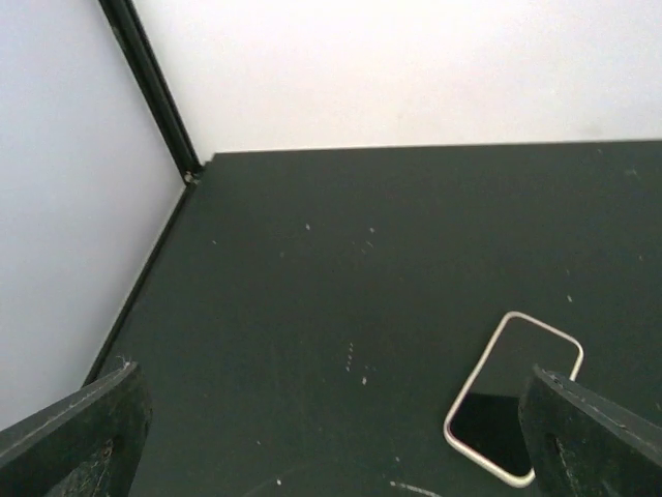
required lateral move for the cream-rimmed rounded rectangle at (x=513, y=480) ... Right
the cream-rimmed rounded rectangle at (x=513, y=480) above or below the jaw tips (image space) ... Below
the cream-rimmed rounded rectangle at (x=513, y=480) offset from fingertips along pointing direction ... 5.3 inches
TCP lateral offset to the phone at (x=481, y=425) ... Right by 4.9 inches
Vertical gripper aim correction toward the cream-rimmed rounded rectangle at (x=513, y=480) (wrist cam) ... Down
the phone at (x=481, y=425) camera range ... 13.5 inches
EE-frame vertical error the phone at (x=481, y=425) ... Down by 8.2 inches
